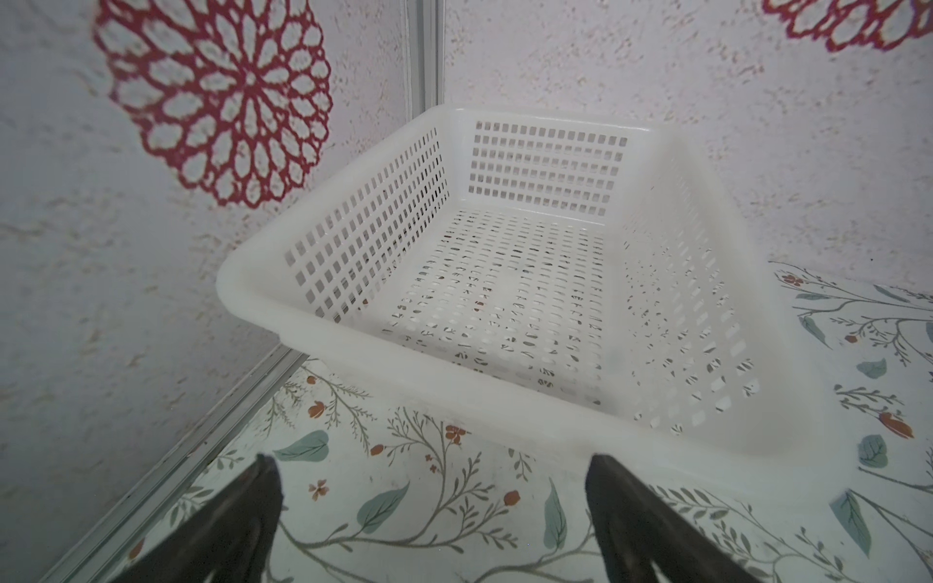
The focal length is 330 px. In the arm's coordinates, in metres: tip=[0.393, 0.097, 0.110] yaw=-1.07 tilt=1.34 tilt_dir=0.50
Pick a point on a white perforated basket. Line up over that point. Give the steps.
White perforated basket: pixel (404, 368)
Where the gripper would land: (445, 572)
Error right in the image: about -0.014 m
Error up in the image: about 0.041 m
Image right, in the arm's axes = (cos(yaw), sin(yaw)) = (cos(-1.07), sin(-1.07)) = (0.480, -0.877)
Image up, in the arm's axes = (-sin(yaw), cos(yaw)) = (0.877, 0.480)
Move = error right * image right + error up * image up = -0.014 * (0.480, -0.877) + 0.041 * (0.877, 0.480) = (0.029, 0.032) m
New position = tip + move = (0.393, 0.097) + (0.029, 0.032) = (0.422, 0.129) m
Distance to move = sqrt(0.029^2 + 0.032^2) = 0.043 m
Already lined up (within 0.02 m)? 0.043 >= 0.02, so no
